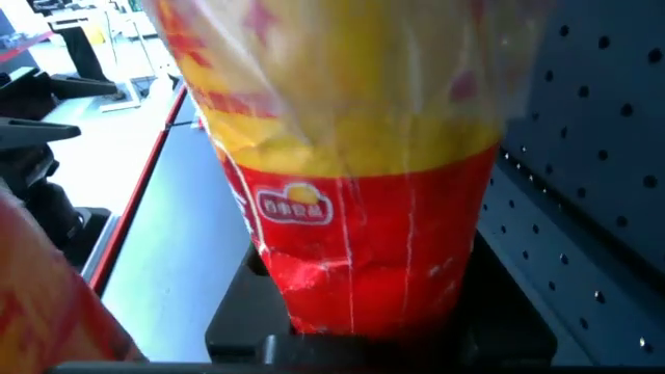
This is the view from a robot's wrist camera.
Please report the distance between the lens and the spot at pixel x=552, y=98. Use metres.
0.201 metres.
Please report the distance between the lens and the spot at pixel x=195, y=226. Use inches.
11.3 inches.
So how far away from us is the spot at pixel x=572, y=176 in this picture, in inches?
7.7 inches.
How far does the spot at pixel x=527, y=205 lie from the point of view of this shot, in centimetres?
21.9 centimetres.
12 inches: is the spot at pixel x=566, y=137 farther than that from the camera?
No.
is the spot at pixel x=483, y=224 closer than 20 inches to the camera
Yes.
